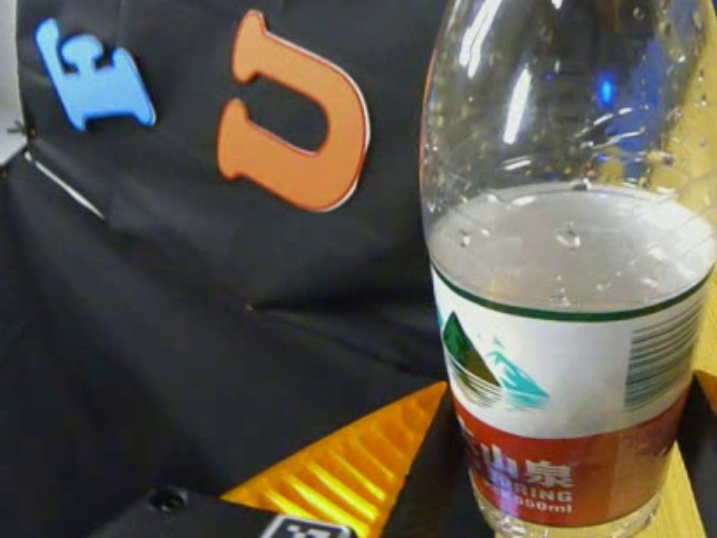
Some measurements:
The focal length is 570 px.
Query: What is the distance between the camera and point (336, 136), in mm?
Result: 782
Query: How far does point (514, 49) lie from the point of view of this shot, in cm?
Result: 7.7
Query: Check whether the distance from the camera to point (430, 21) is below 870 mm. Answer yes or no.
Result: Yes
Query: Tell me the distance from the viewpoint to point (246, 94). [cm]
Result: 81.0
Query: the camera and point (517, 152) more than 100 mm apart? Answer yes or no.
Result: No
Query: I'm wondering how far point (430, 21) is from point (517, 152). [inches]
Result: 25.0
